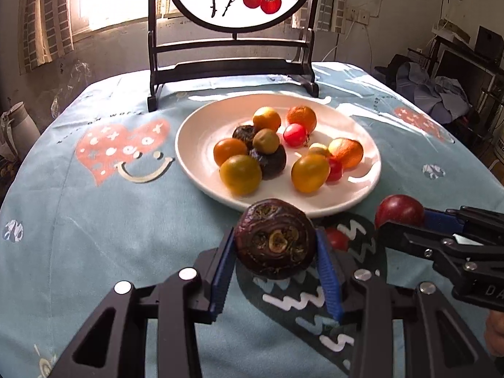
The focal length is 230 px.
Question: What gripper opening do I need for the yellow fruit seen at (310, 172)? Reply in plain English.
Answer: I'd put it at 3.8 cm.

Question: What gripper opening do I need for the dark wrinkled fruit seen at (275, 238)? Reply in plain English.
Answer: I'd put it at 4.2 cm.

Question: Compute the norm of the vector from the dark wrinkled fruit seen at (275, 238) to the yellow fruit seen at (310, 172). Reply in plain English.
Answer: I'd say 12.0 cm.

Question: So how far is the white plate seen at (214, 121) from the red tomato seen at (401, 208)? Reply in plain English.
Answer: About 26.8 cm.

